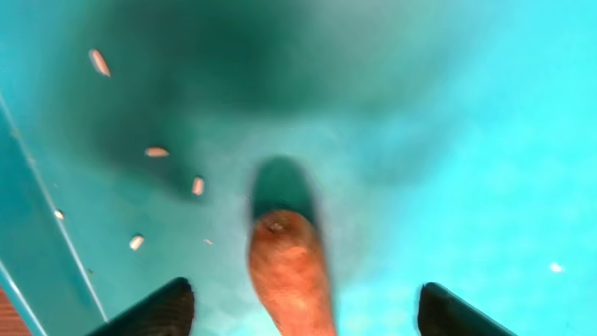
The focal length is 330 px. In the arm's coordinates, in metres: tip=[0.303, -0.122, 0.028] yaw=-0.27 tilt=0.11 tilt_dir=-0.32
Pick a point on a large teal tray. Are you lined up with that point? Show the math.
Large teal tray: pixel (440, 106)
Where the gripper would land: (299, 259)
Offset right in the picture ≈ 0.049 m
Offset up in the picture ≈ 0.048 m
Picture right, in the arm's axes = (cos(yaw), sin(yaw)) = (cos(-0.27), sin(-0.27)) = (0.964, -0.267)
Picture up, in the arm's axes = (-sin(yaw), cos(yaw)) = (0.267, 0.964)
Move = offset right × picture right + offset up × picture up = 0.049 × (0.964, -0.267) + 0.048 × (0.267, 0.964) = (0.060, 0.033) m
Target = tip + move = (0.303, -0.122) + (0.060, 0.033) = (0.363, -0.089) m
Distance to move = √(0.060² + 0.033²) = 0.068 m
Lined up (within 0.02 m)? 0.068 ≥ 0.02, so no
